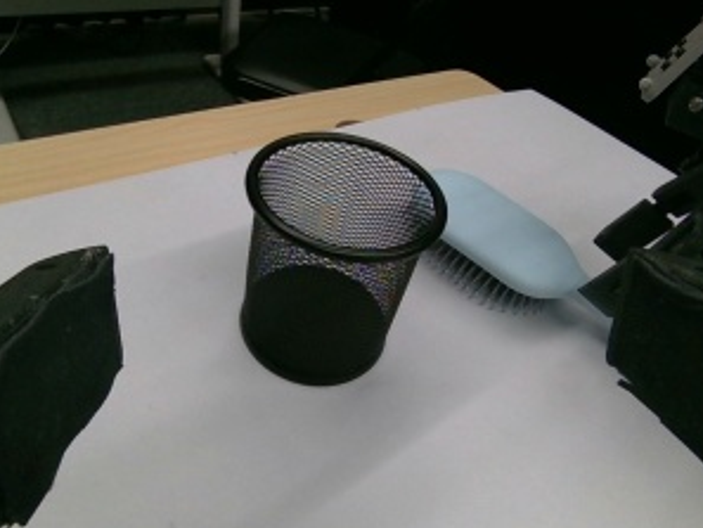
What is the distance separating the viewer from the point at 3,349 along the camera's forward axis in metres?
0.06

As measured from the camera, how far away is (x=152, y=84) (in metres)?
1.66

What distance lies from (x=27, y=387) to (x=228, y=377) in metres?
0.20

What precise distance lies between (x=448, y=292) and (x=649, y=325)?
25.4 cm

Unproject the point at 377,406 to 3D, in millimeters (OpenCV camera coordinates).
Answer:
(13, 73, 265)

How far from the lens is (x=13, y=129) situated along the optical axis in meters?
1.30

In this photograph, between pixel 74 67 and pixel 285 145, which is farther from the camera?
pixel 74 67

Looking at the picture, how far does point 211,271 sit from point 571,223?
293 millimetres

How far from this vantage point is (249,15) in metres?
2.16

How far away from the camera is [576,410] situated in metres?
0.29

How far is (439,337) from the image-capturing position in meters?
0.31

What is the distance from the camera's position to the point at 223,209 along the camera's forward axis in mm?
350

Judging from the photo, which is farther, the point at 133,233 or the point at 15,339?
the point at 133,233

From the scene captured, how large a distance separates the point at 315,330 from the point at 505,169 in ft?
0.98

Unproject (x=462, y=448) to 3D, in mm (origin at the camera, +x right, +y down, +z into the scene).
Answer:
(55, 92, 258)

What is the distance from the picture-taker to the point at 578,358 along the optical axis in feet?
1.05

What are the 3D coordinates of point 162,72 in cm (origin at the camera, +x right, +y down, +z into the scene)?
(-65.4, -66.2, 173.5)

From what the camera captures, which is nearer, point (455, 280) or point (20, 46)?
point (455, 280)

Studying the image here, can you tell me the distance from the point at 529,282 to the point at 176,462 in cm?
21.6

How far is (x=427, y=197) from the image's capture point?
0.24 metres

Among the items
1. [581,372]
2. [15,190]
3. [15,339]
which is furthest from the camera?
[15,190]

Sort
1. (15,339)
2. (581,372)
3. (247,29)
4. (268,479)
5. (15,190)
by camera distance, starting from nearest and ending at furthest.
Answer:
(15,339) < (268,479) < (581,372) < (15,190) < (247,29)

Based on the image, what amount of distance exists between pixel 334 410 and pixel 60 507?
0.411 feet
